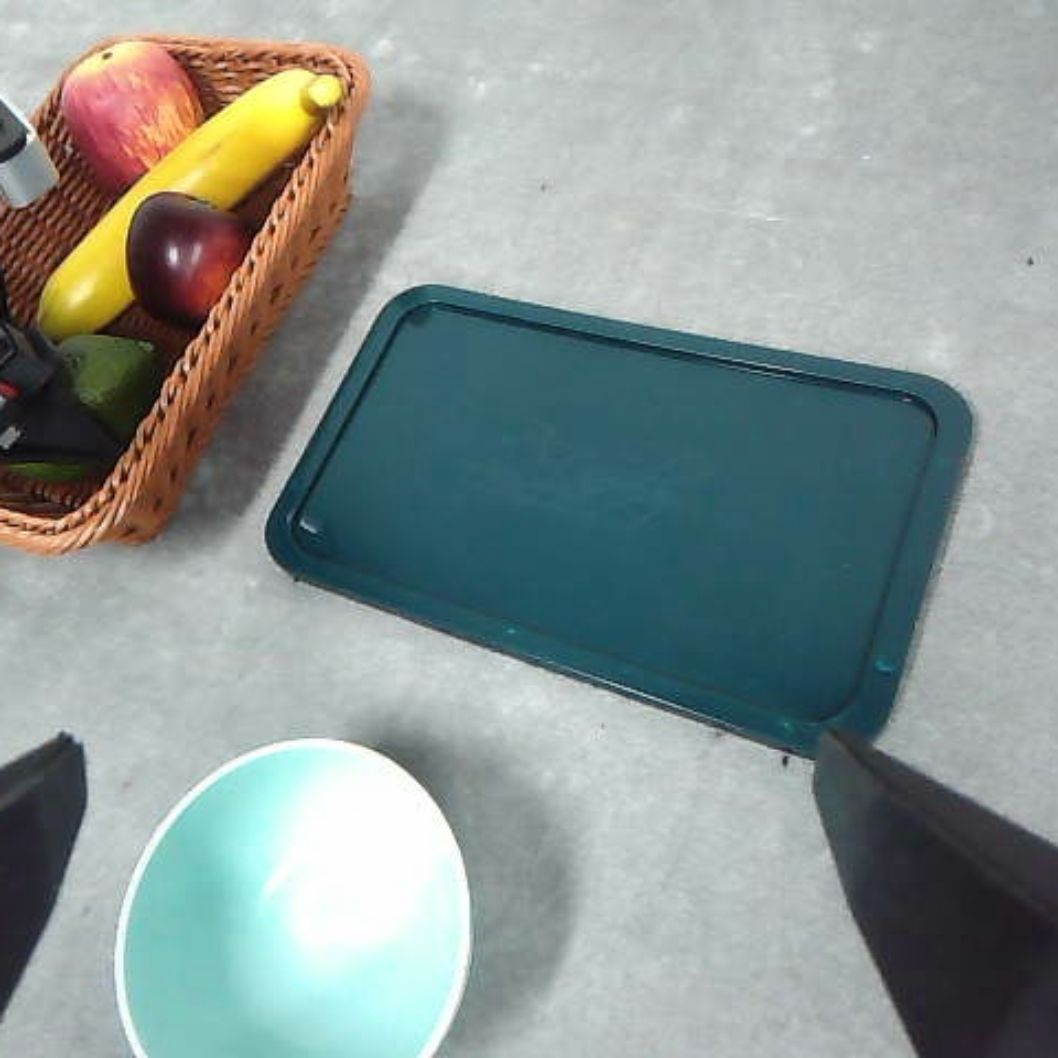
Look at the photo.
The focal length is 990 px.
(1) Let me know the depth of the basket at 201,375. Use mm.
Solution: Close to 429 mm.
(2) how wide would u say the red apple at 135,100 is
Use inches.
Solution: I'd say 3 in.
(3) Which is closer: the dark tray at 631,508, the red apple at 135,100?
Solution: The dark tray, it seems.
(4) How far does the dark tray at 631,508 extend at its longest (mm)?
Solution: It comes to about 268 mm.
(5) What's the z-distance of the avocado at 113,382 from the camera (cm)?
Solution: Its depth is about 45 cm.
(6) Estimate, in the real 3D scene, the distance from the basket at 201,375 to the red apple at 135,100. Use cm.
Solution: 18 cm
